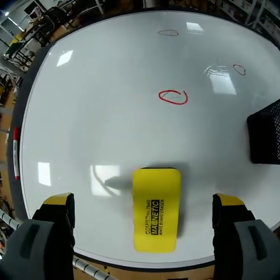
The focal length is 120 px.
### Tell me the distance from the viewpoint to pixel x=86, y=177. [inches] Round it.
~6 in

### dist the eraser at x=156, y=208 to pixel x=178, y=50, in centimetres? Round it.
~24 cm

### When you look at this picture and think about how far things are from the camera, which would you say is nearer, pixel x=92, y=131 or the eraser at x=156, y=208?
the eraser at x=156, y=208

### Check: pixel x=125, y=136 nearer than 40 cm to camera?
yes

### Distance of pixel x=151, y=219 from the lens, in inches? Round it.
~4 in

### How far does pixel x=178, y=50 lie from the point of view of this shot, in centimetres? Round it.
~16 cm

